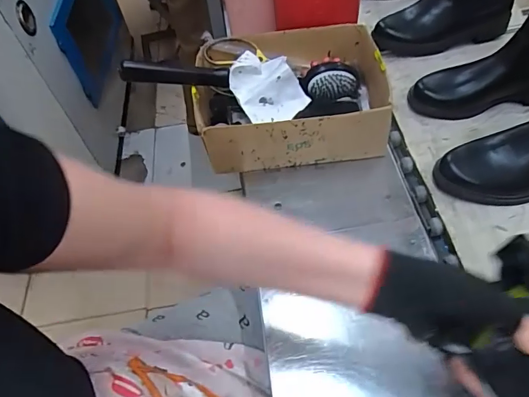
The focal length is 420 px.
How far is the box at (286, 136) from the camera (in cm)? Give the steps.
Edge pixels: (192, 98), (391, 98)
Actual size ≈ 30.9 cm
Size in pixels = 391 - 192 = 199 px
Distance = focal length · actual size / size in pixels = 420 · 30.9 / 199 = 65.2 cm
